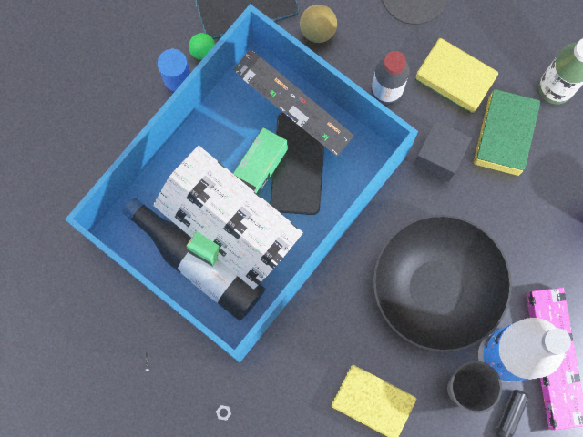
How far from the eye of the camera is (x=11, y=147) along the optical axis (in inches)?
60.44

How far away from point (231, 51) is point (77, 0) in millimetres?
270

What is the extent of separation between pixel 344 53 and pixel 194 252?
15.67 inches

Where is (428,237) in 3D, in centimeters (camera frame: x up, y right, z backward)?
(-2.7, 19.9, -148.6)

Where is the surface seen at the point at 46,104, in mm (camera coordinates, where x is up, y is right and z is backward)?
(173, -370, -1548)

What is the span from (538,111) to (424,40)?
205 millimetres

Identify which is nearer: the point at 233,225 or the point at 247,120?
the point at 233,225

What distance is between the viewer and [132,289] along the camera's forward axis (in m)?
1.50

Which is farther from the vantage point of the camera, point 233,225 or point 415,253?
point 415,253

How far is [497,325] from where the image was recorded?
4.660ft

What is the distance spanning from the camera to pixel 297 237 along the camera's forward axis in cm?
138.2

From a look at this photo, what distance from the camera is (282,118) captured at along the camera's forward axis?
60.33 inches

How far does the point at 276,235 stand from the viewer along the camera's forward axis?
4.502 ft

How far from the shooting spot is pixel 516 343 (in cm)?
127.3

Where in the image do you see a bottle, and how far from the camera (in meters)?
(191,266), 1.441 meters

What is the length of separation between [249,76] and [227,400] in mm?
462

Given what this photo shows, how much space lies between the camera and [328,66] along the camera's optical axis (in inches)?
56.46

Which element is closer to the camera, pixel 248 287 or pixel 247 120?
pixel 248 287
